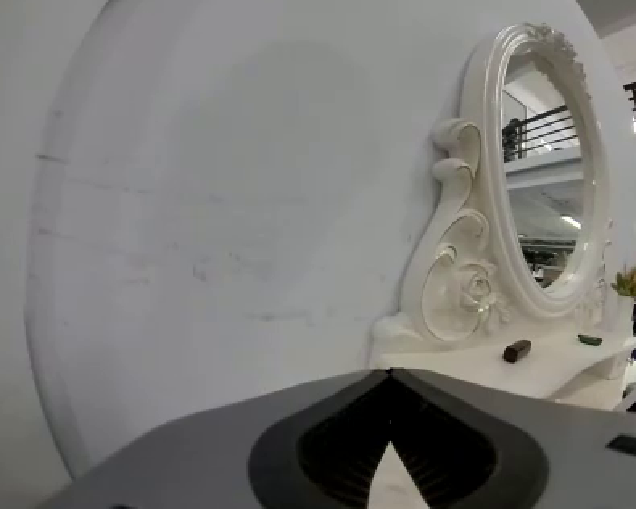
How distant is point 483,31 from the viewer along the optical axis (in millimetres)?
304

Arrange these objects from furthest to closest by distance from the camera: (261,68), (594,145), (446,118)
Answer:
(594,145)
(446,118)
(261,68)

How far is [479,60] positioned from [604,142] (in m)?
0.519

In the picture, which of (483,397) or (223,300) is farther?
(223,300)

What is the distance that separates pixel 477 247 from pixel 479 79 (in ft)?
0.897

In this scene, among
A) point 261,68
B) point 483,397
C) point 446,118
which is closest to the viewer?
point 483,397

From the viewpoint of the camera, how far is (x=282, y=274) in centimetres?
29.4

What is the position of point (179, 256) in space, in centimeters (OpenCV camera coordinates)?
(-15.9, 0.4, 27.6)

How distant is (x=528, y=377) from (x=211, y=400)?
396 millimetres

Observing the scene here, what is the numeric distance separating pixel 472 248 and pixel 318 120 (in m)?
0.271

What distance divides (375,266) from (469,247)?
13.5 cm

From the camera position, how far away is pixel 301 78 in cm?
27.6

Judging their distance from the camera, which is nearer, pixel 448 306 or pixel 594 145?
pixel 448 306

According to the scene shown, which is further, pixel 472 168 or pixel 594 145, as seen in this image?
pixel 594 145

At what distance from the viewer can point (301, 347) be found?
302 mm

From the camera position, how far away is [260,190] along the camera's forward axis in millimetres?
283

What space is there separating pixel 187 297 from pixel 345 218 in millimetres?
209

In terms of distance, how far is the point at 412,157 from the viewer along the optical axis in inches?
12.03

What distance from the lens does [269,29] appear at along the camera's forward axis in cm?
26.3

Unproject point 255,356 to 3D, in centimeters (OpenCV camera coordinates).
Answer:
(-8.0, 12.4, 29.6)

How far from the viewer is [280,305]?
0.972 feet

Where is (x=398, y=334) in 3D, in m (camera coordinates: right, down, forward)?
(0.094, 0.099, 0.278)

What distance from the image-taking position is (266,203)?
11.24 inches
